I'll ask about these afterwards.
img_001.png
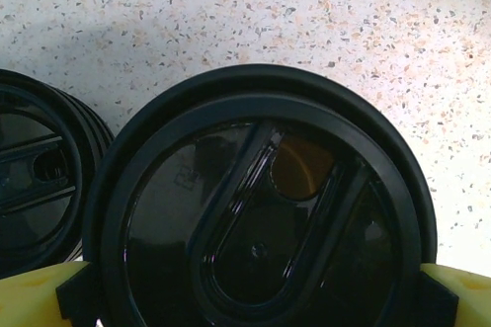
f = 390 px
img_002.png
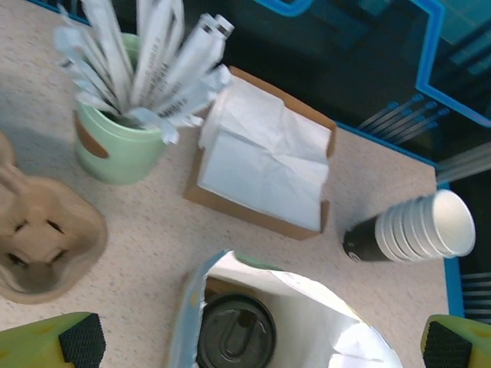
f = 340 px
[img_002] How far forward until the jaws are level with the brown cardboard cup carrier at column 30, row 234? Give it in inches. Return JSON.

{"answer_in": 8.5}

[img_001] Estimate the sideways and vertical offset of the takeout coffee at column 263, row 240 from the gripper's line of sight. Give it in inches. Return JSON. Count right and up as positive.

{"right_in": 0.1, "up_in": 0.4}

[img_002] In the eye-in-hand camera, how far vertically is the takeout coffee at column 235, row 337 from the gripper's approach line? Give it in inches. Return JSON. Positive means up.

{"up_in": -7.4}

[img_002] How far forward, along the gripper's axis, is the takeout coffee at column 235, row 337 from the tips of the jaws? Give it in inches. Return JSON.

{"answer_in": 6.5}

